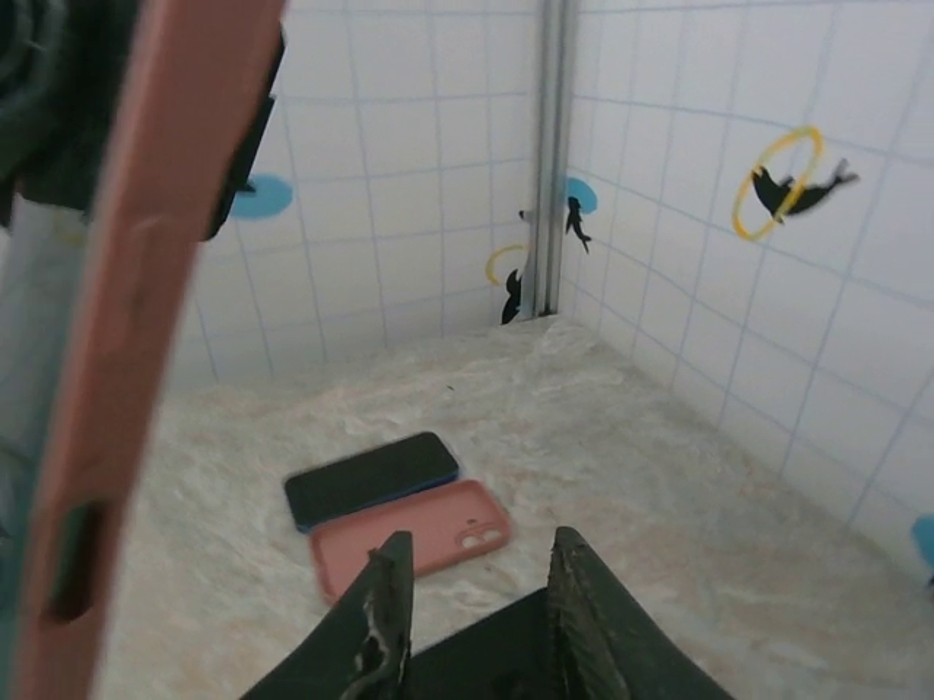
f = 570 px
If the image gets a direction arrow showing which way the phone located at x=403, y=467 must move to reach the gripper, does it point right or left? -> right
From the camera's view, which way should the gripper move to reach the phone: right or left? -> left
